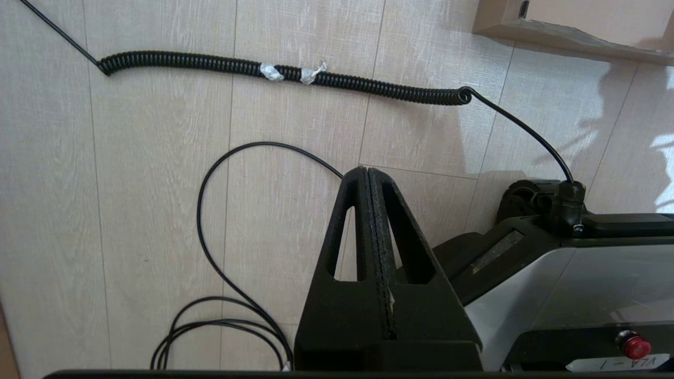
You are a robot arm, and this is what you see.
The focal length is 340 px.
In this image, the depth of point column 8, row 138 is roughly 0.560 metres.
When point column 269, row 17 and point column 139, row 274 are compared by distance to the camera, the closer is point column 269, row 17.
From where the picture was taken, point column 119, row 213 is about 0.602 metres away.
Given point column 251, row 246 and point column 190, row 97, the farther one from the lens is point column 251, row 246.
